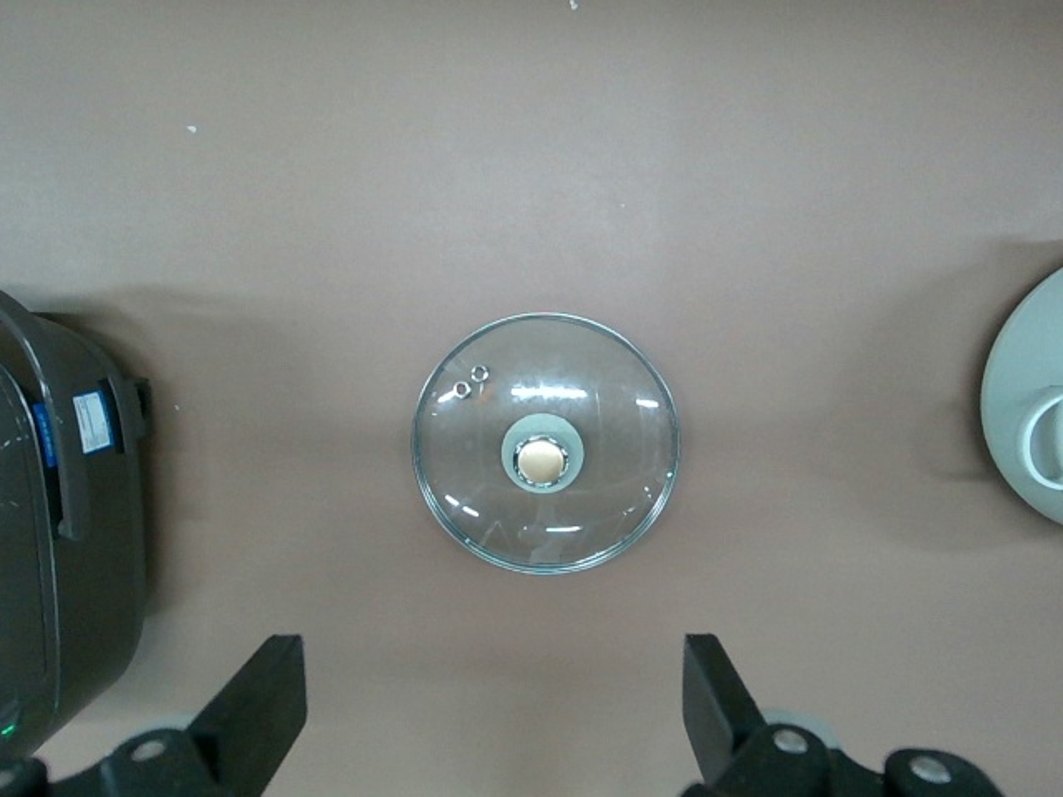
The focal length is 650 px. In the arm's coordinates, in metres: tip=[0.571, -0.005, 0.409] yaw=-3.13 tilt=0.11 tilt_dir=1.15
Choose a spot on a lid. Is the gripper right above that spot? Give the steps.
Lid: pixel (548, 424)
Spot straight below the gripper: (546, 388)
Offset right in the image ≈ 0.002 m
Offset up in the image ≈ -0.027 m
Image right, in the arm's axes = (cos(yaw), sin(yaw)) = (cos(-3.13), sin(-3.13)) = (-1.000, -0.012)
Image up, in the arm's axes = (-sin(yaw), cos(yaw)) = (0.012, -1.000)
Move = offset right · image right + offset up · image up = 0.002 · (-1.000, -0.012) + (-0.027) · (0.012, -1.000) = (-0.002, 0.027) m
New position = tip + move = (0.571, -0.005) + (-0.002, 0.027) = (0.569, 0.022) m
Distance to move = √((-0.002)² + 0.027²) = 0.027 m
Lined up (within 0.02 m)? 0.027 ≥ 0.02, so no
